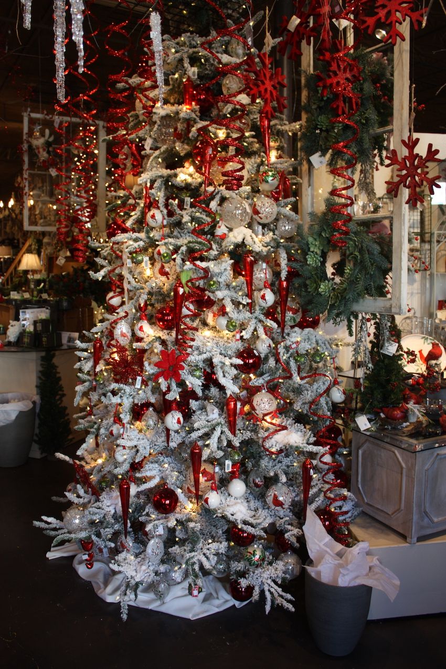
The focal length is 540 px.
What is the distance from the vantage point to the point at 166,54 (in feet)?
9.63

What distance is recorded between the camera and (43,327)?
4922 mm

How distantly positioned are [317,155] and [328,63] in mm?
449

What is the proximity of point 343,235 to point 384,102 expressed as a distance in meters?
0.71

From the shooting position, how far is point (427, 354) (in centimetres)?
348

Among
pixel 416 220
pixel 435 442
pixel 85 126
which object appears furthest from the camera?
pixel 416 220

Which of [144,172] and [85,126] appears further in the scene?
[85,126]

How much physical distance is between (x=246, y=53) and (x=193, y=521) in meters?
2.53

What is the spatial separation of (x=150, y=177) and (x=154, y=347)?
92 centimetres

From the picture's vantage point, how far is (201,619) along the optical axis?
2.62 meters

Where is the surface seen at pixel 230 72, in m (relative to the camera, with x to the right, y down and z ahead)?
(0.04, -1.31, 2.70)

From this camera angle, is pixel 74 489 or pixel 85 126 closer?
pixel 74 489

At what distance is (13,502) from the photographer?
3.92 m

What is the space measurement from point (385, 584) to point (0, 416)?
10.9 ft

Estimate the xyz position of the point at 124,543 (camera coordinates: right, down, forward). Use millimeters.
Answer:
(-524, 1107, 2861)

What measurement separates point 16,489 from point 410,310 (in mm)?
3148

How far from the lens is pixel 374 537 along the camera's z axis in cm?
259

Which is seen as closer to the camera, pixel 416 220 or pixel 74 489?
pixel 74 489

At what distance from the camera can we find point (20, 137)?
10430 millimetres

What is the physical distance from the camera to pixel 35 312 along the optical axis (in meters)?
5.00

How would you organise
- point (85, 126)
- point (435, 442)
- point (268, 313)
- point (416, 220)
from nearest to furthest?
point (435, 442) → point (268, 313) → point (85, 126) → point (416, 220)

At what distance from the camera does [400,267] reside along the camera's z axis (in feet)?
8.30

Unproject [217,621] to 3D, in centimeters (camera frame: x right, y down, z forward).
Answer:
(-3, 138, 260)
